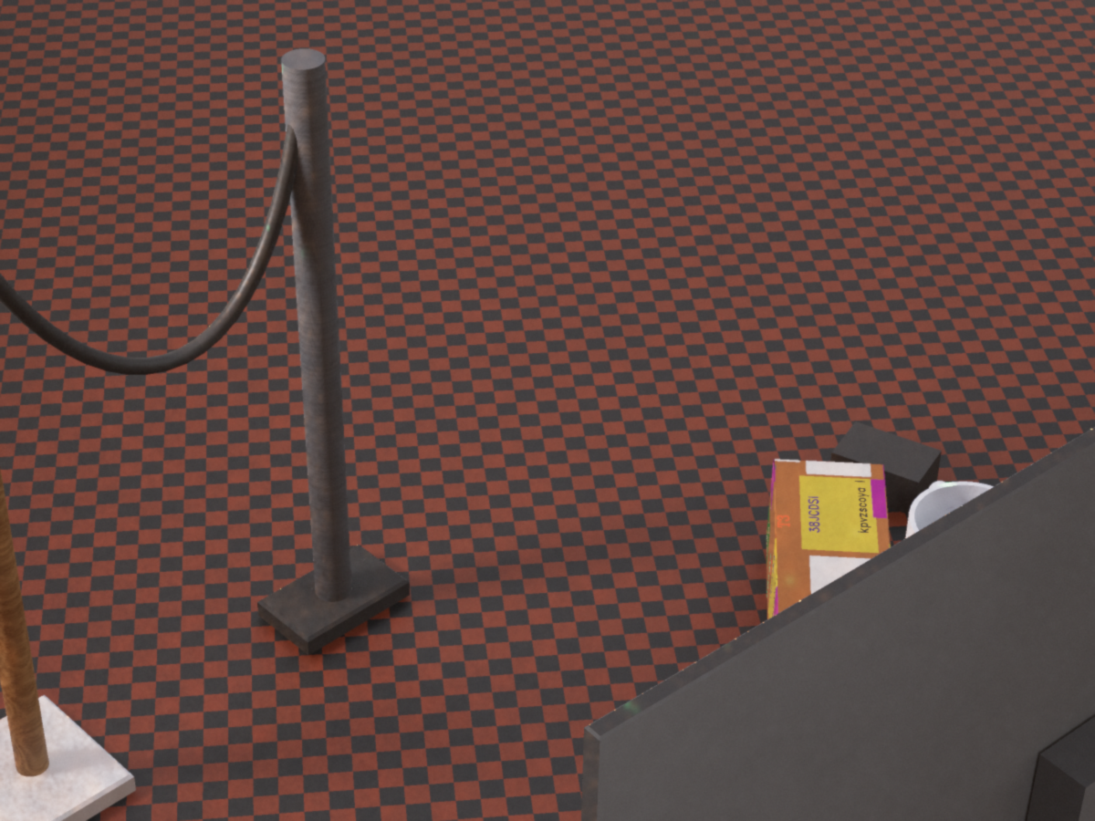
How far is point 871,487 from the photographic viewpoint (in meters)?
1.469

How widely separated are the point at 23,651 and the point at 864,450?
58.5 cm

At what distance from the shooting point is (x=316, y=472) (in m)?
1.395

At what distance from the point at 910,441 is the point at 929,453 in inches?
0.70

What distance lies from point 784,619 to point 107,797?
2.089 ft

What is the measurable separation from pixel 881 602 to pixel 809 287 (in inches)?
37.26

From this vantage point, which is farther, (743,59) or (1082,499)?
(743,59)

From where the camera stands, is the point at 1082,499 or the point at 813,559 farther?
the point at 813,559

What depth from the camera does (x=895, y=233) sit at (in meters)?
1.830

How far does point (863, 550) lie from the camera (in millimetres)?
1421

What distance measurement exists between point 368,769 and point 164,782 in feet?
0.387

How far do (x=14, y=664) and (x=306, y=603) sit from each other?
22.6 centimetres

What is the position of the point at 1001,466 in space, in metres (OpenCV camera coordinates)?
(0.311, 0.038, 1.597)

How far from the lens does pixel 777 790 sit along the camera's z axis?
857 millimetres

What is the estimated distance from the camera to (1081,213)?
185.7cm

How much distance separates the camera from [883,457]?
5.105 feet

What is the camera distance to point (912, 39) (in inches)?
82.11

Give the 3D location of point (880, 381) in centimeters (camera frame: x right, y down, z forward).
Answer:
(23.9, -2.1, 167.4)

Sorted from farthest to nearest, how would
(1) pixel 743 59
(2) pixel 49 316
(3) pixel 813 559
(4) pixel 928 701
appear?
(1) pixel 743 59 → (2) pixel 49 316 → (3) pixel 813 559 → (4) pixel 928 701

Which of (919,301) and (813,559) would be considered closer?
(813,559)

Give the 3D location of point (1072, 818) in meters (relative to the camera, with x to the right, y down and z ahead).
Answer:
(0.223, 0.174, 0.990)

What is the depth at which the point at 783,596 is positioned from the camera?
138.6cm

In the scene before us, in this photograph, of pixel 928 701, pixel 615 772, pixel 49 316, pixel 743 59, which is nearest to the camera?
pixel 615 772
